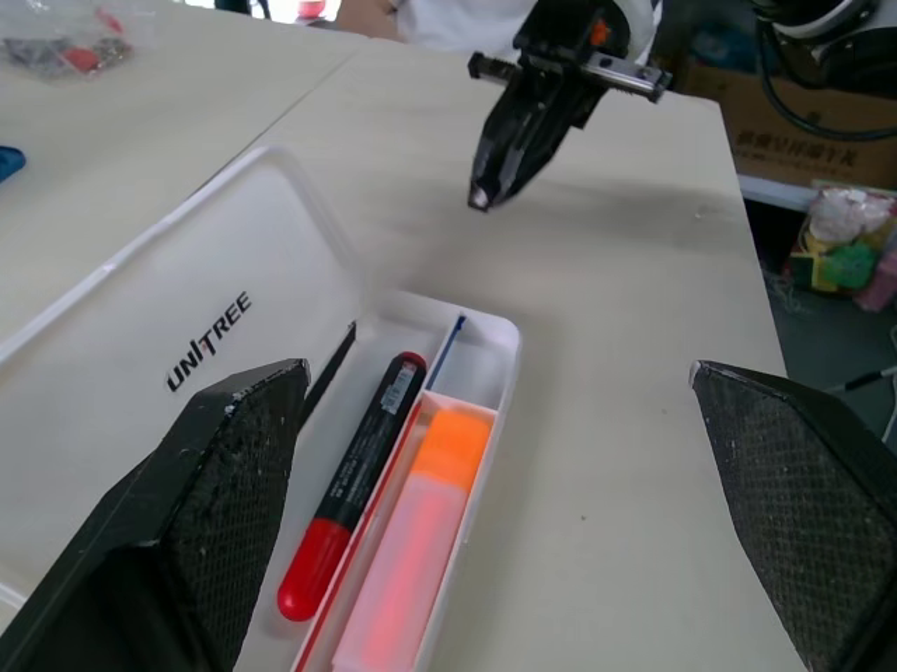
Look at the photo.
Q1. Longest side of the red marker @ (x=341, y=510) — how long? (Unit: centimeters) Tell me briefly.
A1. close to 12.4 centimetres

Q2. Not the length, the width: how wide is the lid @ (x=456, y=440)? (Unit: centimeters) Tell me briefly.
A2. Just about 2.6 centimetres.

Q3. Report the point-to-point distance between the lid @ (x=456, y=440) and the red marker @ (x=341, y=510). (Unit: centimeters) Tell me briefly.
A3. Roughly 5.7 centimetres.

Q4. Let's figure out how wide the red marker @ (x=341, y=510) is. (Unit: centimeters) Tell me briefly.
A4. roughly 1.6 centimetres

Q5. What distance separates the lid @ (x=456, y=440) from the camera? (Unit: centimeters) Tell me briefly.
A5. 24.0 centimetres, roughly.

Q6. distance camera the red marker @ (x=341, y=510)
(Unit: centimeters) Tell me briefly.
A6. Around 21.1 centimetres.

